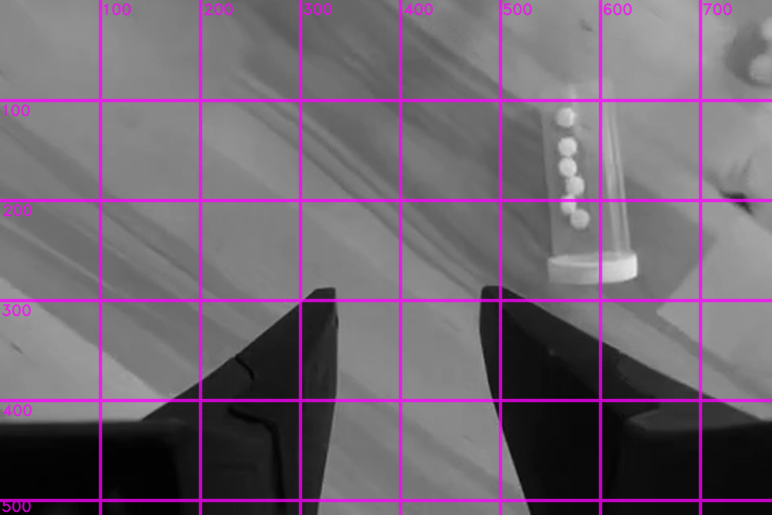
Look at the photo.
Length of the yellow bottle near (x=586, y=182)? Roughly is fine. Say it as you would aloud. three inches
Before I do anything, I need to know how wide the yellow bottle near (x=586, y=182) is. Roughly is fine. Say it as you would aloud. one inch
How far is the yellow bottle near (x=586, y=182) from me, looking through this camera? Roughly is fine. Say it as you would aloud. seven inches
